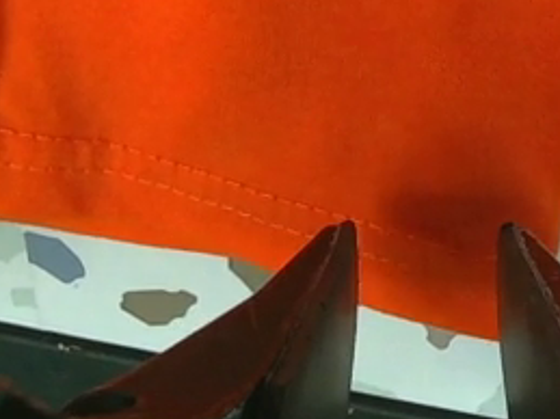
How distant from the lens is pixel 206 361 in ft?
0.30

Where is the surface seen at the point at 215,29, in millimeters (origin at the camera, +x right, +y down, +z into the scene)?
(-11, -32, 152)

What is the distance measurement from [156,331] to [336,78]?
0.09 m

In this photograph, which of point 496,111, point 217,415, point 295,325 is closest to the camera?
point 217,415

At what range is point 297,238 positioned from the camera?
0.565ft

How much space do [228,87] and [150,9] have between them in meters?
0.02

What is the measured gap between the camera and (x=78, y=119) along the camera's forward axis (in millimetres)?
171

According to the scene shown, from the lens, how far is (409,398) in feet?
0.66

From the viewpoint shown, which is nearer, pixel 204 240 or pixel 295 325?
pixel 295 325

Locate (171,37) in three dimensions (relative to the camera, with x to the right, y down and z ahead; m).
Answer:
(-0.019, -0.031, 0.156)

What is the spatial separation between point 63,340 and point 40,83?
8.0 centimetres

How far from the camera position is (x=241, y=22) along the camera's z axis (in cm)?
14.9

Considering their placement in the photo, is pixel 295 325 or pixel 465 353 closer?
pixel 295 325

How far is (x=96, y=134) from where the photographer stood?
0.17m

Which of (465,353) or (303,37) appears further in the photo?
(465,353)

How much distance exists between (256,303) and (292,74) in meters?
0.06

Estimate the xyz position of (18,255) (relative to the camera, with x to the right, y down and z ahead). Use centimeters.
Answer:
(-5.9, 1.0, 21.1)

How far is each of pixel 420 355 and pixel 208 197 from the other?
2.41 inches

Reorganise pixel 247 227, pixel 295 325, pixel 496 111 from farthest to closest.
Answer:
pixel 247 227 > pixel 496 111 > pixel 295 325

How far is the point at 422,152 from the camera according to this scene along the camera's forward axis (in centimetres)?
15.5

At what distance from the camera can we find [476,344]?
187mm

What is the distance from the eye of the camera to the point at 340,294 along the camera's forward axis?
12.4 cm
